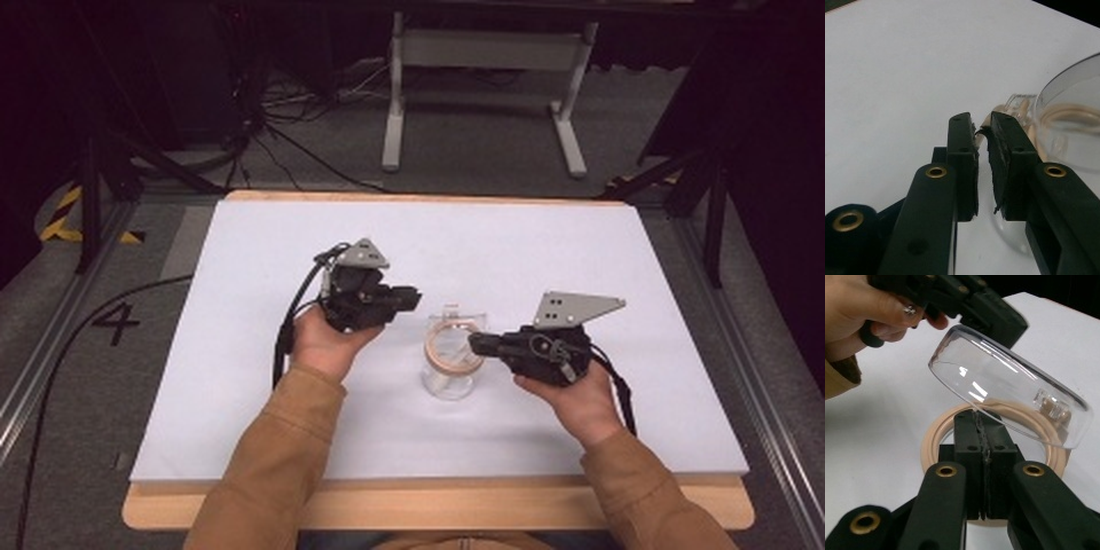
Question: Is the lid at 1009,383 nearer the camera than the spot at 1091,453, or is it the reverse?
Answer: lid at 1009,383

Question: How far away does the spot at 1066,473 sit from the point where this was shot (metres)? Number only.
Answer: 0.228

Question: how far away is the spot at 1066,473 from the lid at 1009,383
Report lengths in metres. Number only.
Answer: 0.165

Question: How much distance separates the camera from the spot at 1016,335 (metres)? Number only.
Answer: 0.163

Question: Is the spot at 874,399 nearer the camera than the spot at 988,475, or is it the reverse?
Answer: spot at 988,475

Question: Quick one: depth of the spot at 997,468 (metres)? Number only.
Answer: 0.075

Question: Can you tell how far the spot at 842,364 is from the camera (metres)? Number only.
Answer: 0.256

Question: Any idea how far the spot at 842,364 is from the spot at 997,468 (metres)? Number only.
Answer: 0.236

